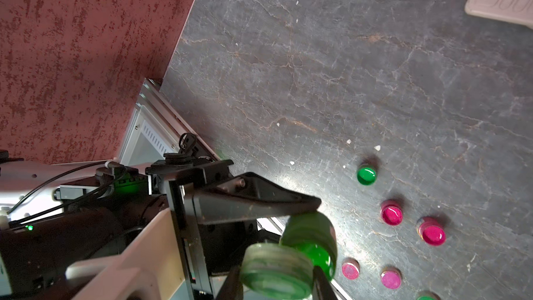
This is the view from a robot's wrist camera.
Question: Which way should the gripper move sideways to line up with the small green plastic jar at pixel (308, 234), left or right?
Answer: Right.

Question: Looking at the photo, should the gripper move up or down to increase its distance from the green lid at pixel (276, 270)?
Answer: Down.

